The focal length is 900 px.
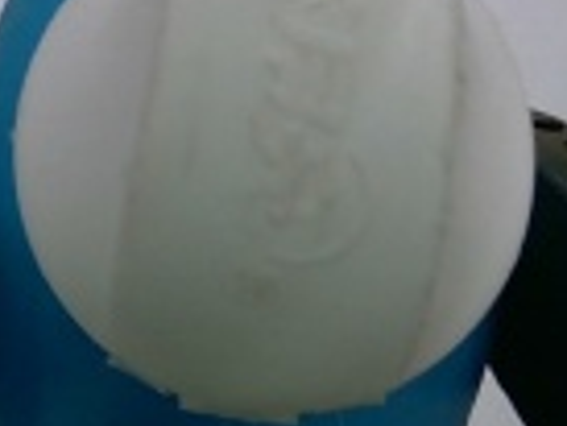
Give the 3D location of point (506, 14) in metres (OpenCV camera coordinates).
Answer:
(0.113, -0.104, 0.482)

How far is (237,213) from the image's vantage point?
2.63 inches

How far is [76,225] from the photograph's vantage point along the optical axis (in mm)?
72

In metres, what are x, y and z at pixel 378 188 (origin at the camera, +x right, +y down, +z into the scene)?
(0.007, -0.002, 0.068)

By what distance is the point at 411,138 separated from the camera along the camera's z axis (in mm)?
67

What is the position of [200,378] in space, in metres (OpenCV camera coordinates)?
(-0.007, 0.013, 0.072)

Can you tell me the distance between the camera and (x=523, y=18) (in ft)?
1.58

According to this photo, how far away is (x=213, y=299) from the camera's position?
2.72 inches

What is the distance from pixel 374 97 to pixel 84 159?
0.02m

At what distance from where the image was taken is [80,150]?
7.2cm

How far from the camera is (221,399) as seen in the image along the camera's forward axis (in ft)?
0.24

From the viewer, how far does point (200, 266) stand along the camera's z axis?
2.67 inches

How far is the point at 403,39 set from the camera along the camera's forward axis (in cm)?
6.6
